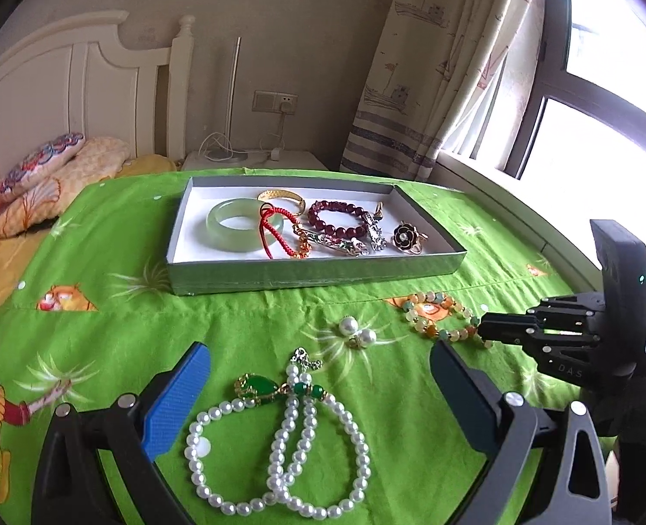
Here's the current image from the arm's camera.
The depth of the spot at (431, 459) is 5 inches.
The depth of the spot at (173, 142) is 32 inches.
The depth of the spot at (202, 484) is 3 inches.
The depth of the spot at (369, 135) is 32 inches.
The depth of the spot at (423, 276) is 10 inches.
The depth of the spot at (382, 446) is 5 inches.
